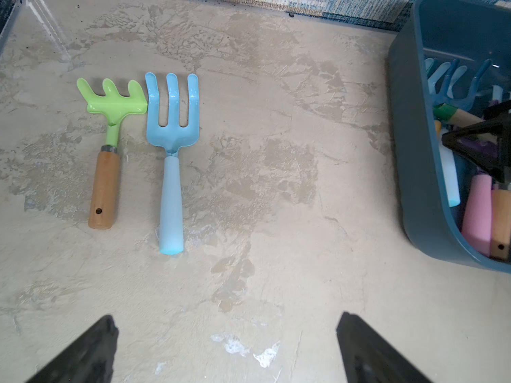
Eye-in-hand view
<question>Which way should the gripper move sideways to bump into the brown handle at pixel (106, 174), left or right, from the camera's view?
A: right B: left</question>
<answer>B</answer>
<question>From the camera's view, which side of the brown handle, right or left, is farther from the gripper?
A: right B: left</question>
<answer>B</answer>
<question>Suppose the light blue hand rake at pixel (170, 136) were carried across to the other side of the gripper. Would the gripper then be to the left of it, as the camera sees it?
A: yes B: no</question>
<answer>A</answer>
